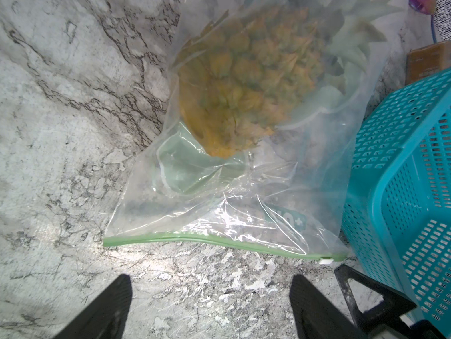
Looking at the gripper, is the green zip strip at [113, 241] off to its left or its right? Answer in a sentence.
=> In this image, the green zip strip at [113, 241] sits on the gripper's left.
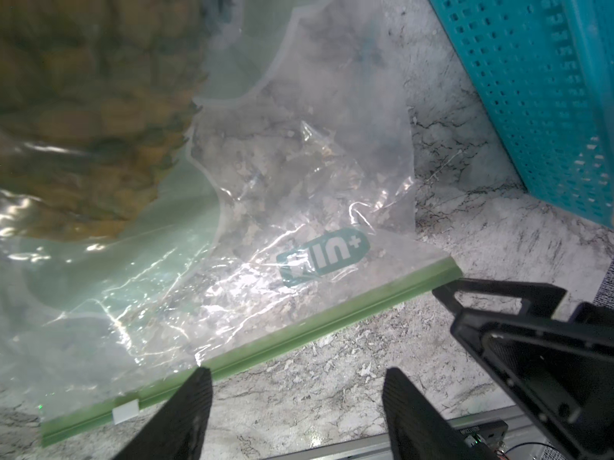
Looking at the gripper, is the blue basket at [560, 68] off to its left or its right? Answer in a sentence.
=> In this image, the blue basket at [560, 68] sits on the gripper's right.
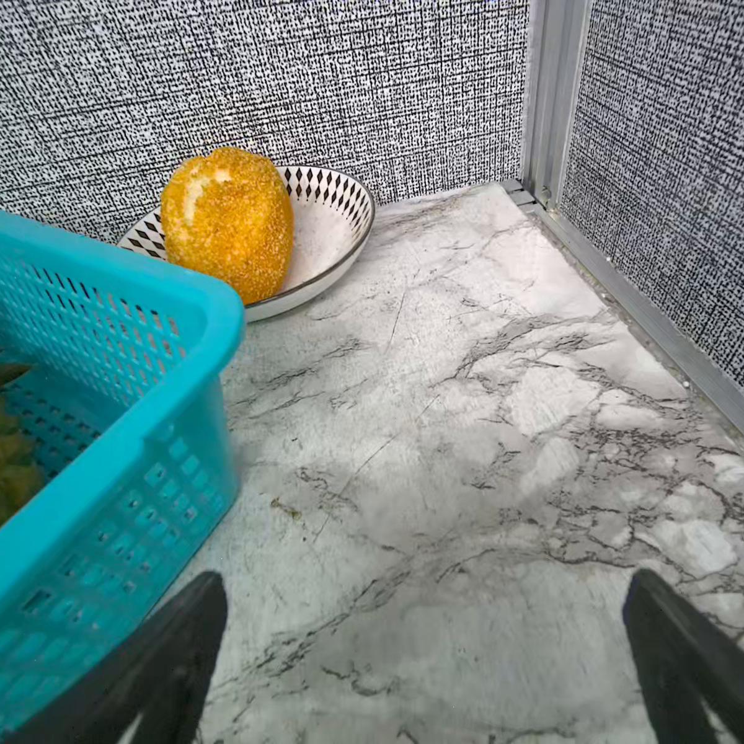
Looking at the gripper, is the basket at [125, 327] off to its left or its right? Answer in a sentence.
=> In this image, the basket at [125, 327] sits on the gripper's left.
